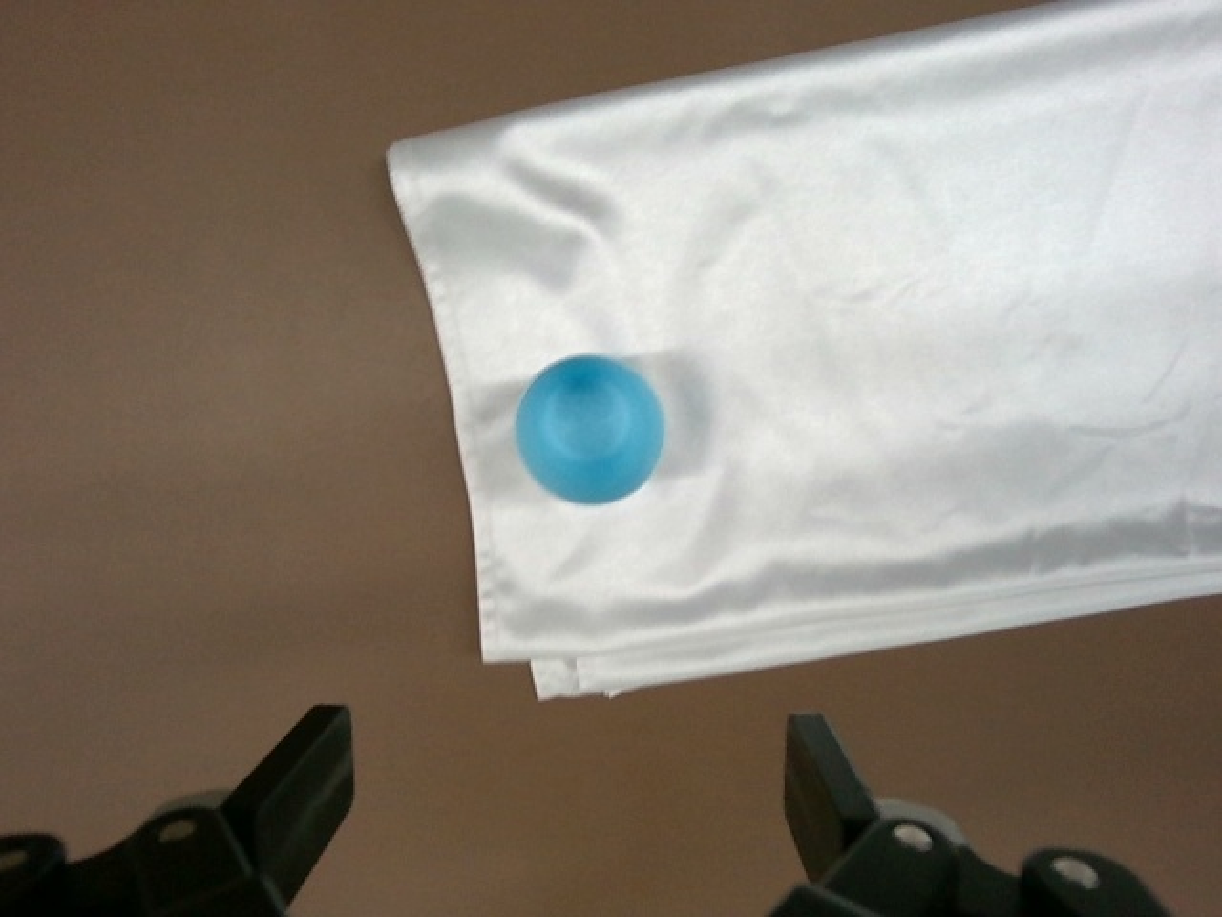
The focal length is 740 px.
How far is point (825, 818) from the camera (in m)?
0.120
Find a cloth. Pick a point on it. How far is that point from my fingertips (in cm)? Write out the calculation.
Where the fingertips would meet: at (570, 746), depth ≈ 16.4 cm
Cloth: at (905, 272), depth ≈ 43.3 cm
Ahead = object depth - fingertip depth = 43.3 - 16.4 = 26.9 cm
Right of the fingertips ≈ 18.0 cm
Down from the fingertips ≈ -17.6 cm
Distance = √(ahead² + right² + down²) = √(26.9² + 18.0² + (-17.6)²) = 36.8 cm
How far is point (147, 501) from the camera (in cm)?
46.8
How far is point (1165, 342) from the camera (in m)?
0.435
